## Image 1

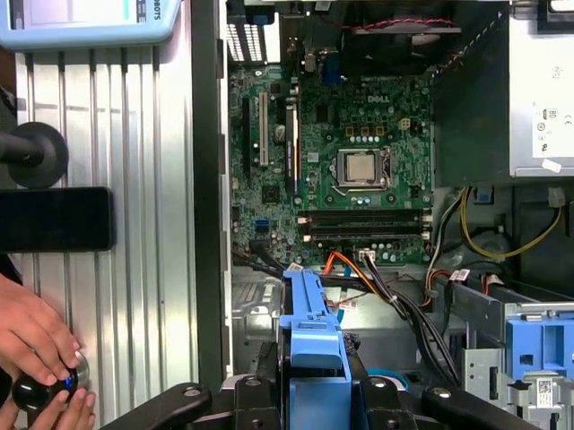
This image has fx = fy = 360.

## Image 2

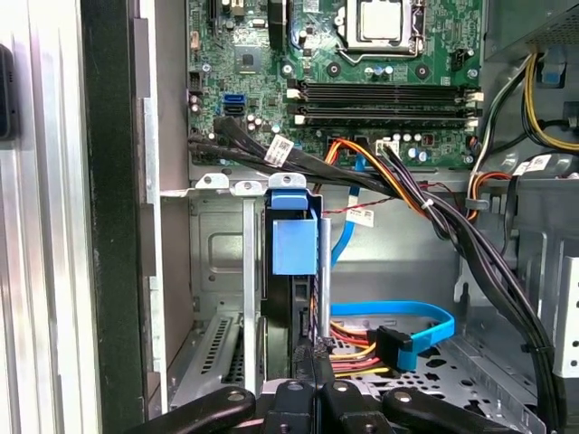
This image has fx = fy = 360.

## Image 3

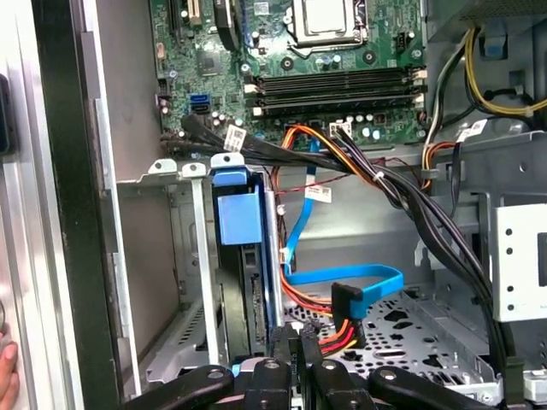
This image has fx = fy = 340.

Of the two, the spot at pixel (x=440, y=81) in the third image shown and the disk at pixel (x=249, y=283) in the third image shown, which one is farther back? The spot at pixel (x=440, y=81) in the third image shown.
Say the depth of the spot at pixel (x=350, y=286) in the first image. Around 0.381 m.
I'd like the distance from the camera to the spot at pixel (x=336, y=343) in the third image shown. Around 0.175 m.
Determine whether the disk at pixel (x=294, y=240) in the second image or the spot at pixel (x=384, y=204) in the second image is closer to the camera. The disk at pixel (x=294, y=240) in the second image.
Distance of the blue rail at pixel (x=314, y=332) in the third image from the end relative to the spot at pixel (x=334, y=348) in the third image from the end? Around 0.011 m.
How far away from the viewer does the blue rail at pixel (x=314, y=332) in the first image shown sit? Around 0.132 m.
